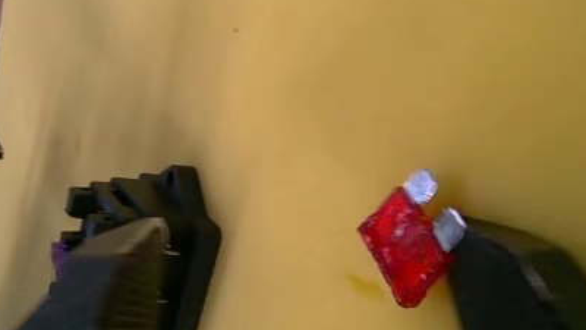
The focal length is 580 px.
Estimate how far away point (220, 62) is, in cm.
16.8
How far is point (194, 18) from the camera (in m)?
0.184
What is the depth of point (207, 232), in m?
0.156
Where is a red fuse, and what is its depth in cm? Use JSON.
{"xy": [408, 247], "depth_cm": 9.6}
